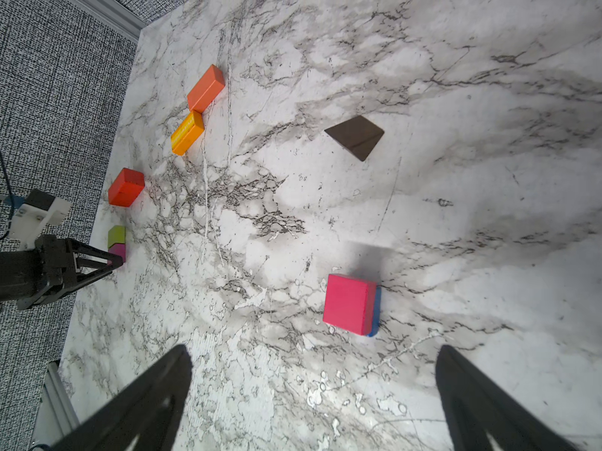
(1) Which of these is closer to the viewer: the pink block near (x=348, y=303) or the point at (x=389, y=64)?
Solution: The closer one is the pink block near (x=348, y=303).
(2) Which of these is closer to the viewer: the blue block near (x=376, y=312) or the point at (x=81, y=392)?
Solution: The closer one is the blue block near (x=376, y=312).
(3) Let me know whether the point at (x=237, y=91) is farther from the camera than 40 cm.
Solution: No.
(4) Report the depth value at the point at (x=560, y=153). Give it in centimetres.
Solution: Looks like 12.9 cm.
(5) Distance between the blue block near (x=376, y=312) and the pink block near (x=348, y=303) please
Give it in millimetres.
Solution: Around 27 mm, point to point.
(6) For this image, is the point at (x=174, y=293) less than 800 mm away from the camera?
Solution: Yes.
